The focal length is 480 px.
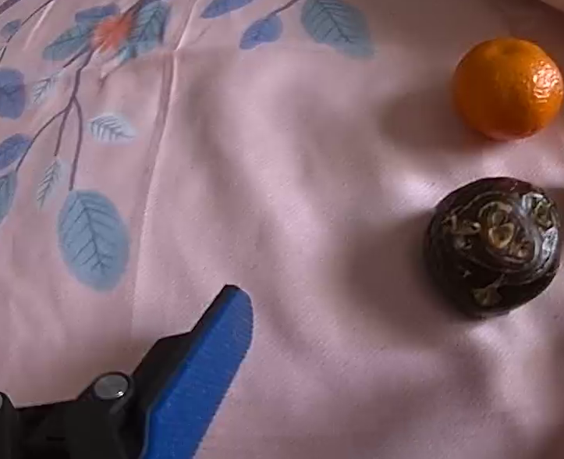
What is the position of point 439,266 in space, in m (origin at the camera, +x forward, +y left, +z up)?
(0.126, -0.042, -0.011)

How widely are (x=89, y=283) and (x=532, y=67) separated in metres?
0.164

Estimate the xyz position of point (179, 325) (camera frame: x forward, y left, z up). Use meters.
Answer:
(0.146, 0.033, -0.030)

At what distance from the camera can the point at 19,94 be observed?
20.9 centimetres

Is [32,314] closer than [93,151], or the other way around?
[32,314]

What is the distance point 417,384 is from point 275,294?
0.049 meters

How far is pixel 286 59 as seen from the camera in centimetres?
18.2

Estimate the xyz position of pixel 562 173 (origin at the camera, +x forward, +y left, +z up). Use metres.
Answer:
(0.142, -0.094, 0.017)

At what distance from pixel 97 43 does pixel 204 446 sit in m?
0.182

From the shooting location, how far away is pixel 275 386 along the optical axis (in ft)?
0.438

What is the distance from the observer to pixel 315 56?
0.595 ft

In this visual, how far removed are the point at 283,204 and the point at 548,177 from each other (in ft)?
0.294

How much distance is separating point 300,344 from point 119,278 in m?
0.065

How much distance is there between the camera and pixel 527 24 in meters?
0.170

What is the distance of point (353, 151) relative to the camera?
16.0cm

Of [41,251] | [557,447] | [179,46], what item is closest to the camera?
[557,447]

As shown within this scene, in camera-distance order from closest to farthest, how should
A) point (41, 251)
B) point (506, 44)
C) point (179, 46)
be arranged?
point (506, 44) < point (41, 251) < point (179, 46)

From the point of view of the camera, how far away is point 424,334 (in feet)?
0.430

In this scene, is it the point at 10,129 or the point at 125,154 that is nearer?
the point at 125,154

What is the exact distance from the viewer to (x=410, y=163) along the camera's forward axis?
6.07 inches

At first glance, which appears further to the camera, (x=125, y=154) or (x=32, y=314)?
(x=125, y=154)

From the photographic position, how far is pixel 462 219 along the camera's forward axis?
0.402ft
